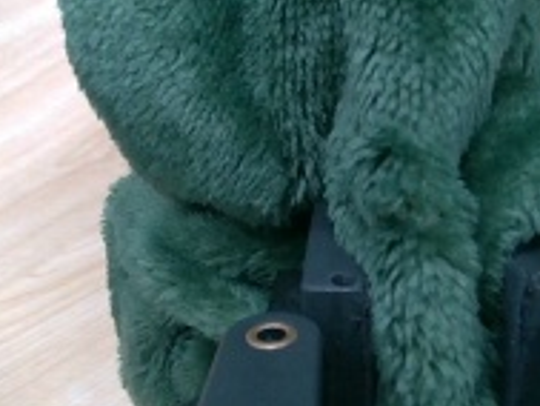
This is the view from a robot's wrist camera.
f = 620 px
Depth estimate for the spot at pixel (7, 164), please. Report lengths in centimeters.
Close to 33.8 cm.

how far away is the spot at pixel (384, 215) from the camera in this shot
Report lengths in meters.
Roughly 0.075 m from the viewpoint.

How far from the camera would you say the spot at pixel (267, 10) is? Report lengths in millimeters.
I'd say 84 mm.

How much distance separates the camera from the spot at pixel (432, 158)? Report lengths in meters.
0.075 m from the camera.

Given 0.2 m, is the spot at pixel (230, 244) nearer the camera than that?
yes

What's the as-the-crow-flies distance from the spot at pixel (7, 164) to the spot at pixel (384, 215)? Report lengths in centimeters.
About 30.1 cm, straight-line.

